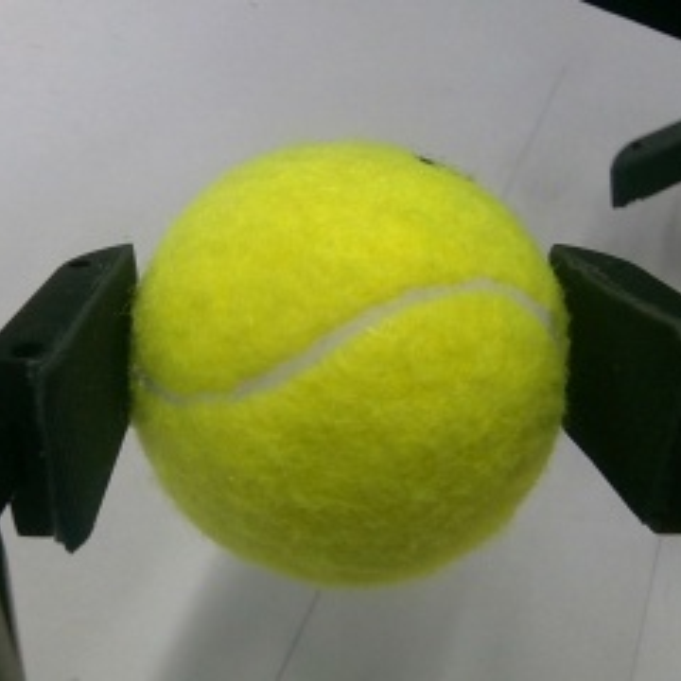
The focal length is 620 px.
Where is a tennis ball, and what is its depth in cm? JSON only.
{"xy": [353, 324], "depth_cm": 6.1}
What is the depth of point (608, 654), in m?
0.184
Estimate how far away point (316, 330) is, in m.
0.061
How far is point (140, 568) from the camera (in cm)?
17.8
